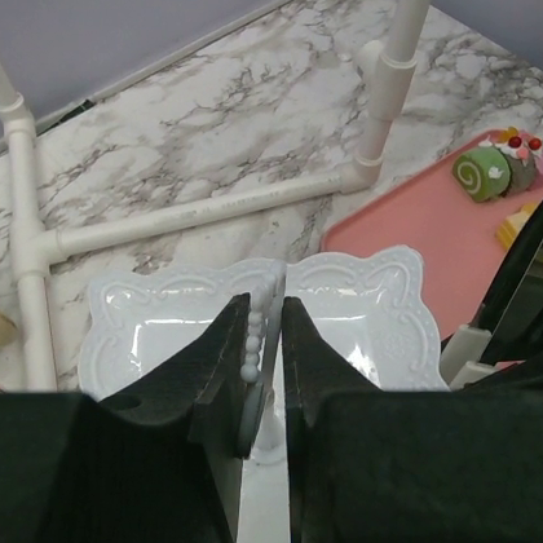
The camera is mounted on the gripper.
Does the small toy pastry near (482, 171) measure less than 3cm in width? No.
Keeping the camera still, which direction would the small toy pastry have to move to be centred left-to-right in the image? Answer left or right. left
